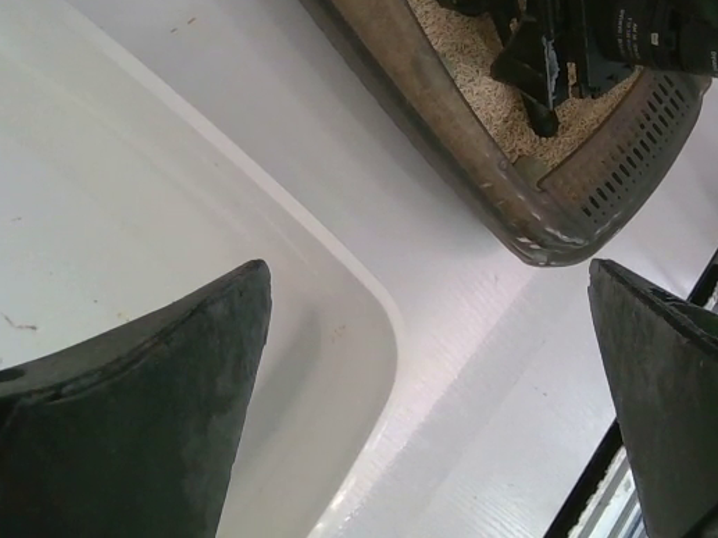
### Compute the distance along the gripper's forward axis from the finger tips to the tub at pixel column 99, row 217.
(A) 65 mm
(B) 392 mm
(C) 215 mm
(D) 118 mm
(D)

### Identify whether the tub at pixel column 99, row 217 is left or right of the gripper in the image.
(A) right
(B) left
(B)

